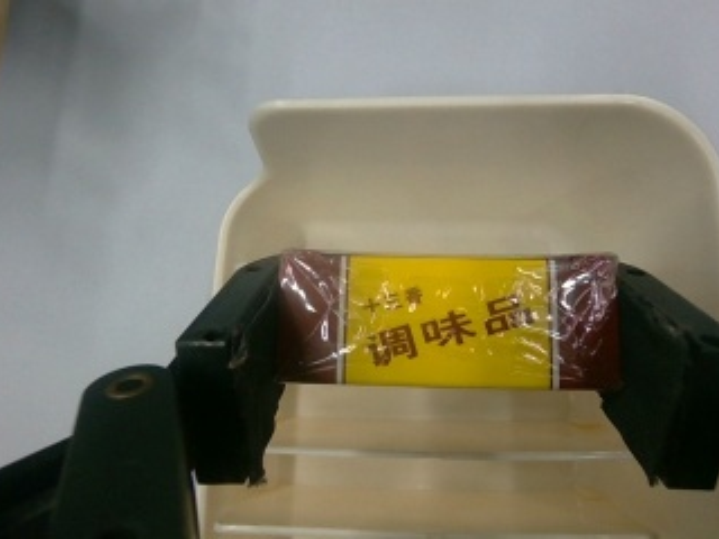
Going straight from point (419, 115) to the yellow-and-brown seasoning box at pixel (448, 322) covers 0.073 metres.
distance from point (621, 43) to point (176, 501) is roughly 0.266 metres
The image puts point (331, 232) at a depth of 0.214 metres.
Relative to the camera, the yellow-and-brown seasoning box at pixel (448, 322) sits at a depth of 0.078 metres.
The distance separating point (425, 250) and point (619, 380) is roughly 0.137 metres.
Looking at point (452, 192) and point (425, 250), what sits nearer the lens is point (452, 192).
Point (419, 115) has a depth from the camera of 0.131 metres.
